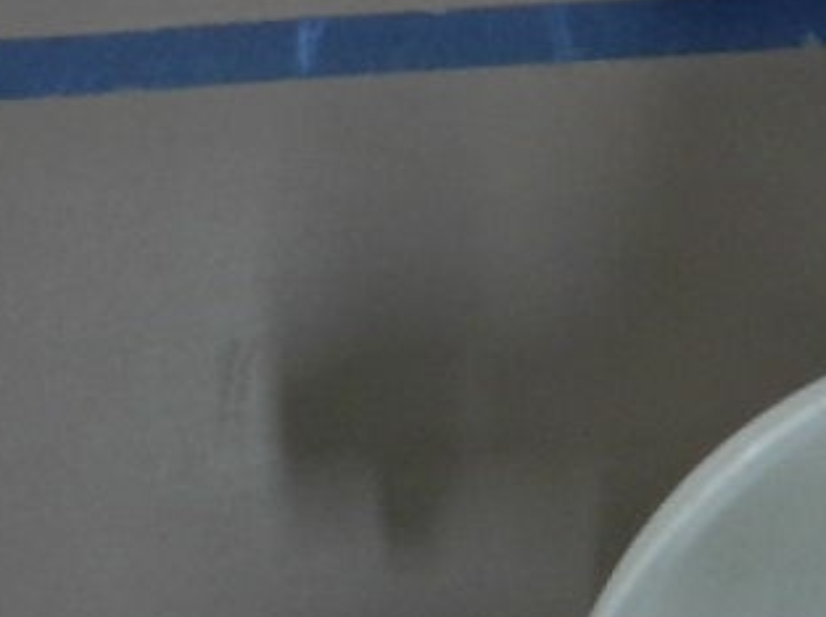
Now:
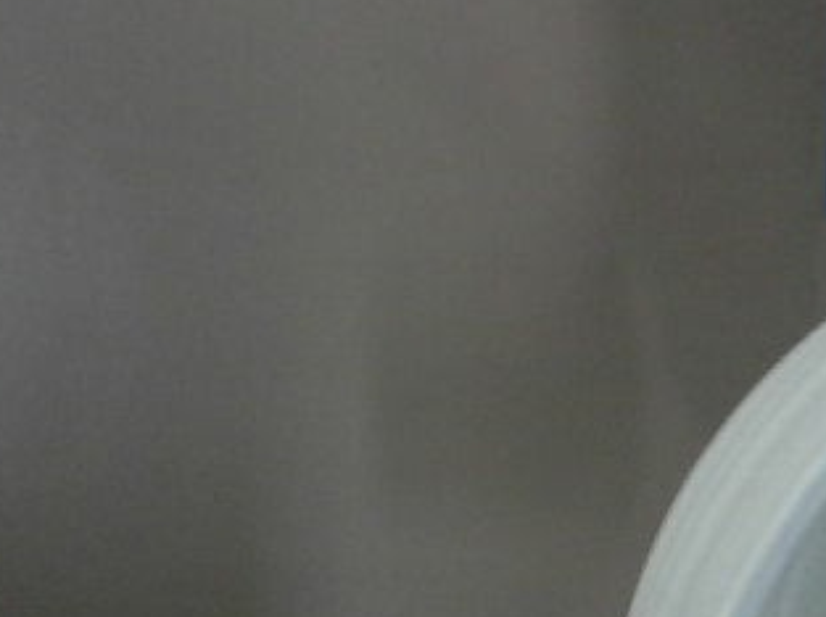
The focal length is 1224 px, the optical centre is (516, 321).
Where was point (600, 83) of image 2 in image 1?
out of view
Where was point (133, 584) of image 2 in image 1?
out of view
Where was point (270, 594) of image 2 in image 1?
out of view
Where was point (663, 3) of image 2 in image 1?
out of view
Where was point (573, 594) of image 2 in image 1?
out of view
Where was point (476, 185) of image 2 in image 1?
out of view
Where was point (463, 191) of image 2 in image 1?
out of view
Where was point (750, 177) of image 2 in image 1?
out of view
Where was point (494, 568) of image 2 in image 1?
out of view
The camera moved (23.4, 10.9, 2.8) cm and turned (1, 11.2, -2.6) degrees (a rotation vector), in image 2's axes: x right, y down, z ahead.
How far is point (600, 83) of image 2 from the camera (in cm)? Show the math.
In image 1: out of view, so can't triangulate
Estimated depth ≈ 24.3 cm
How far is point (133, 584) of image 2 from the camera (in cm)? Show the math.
In image 1: out of view, so can't triangulate
Estimated depth ≈ 23.4 cm
